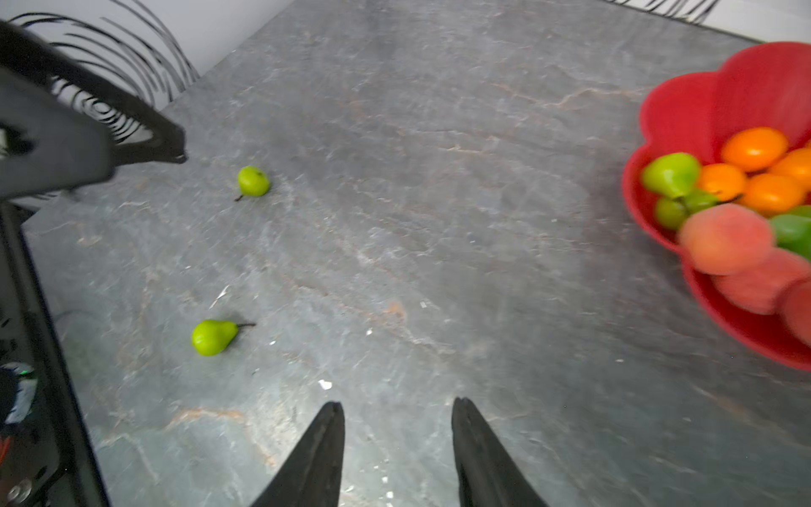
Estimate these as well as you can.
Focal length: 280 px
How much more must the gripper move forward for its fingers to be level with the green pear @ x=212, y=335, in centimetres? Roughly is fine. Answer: approximately 13 centimetres
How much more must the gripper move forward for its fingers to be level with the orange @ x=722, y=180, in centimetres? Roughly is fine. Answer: approximately 15 centimetres
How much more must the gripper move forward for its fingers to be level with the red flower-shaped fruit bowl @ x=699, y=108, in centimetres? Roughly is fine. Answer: approximately 20 centimetres
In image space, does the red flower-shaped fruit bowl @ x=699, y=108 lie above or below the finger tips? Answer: above
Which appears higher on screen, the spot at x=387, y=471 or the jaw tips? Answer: the jaw tips
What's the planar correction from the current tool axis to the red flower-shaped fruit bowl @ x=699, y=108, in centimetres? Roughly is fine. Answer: 26 centimetres right / 8 centimetres up
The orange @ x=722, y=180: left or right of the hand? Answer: right
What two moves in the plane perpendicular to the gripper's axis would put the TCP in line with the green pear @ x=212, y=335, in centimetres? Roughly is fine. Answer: 16 centimetres left / 9 centimetres down
